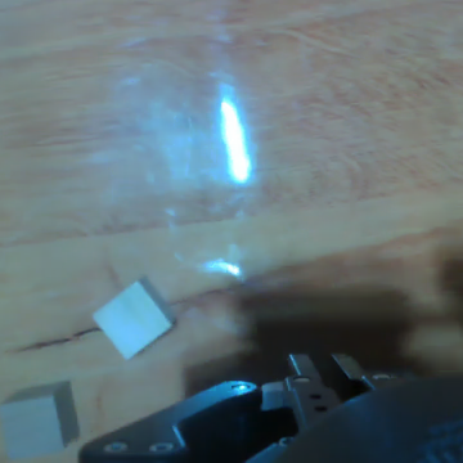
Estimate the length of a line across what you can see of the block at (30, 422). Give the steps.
Physical size ~ 3.8 cm
Opposite edges: (3, 428), (75, 413)
Size in the image = sqrt((75 - 3)**2 + (428 - 413)**2) = 74 px
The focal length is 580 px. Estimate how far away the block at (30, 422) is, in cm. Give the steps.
Depth = focal length * physical size / size in the image = 580 * 3.8 / 74 = 29.8 cm
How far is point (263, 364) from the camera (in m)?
0.332
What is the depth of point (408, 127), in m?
0.327
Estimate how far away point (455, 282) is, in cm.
33.1
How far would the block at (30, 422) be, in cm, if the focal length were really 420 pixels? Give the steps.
Depth = focal length * physical size / size in the image = 420 * 3.8 / 74 = 21.6 cm
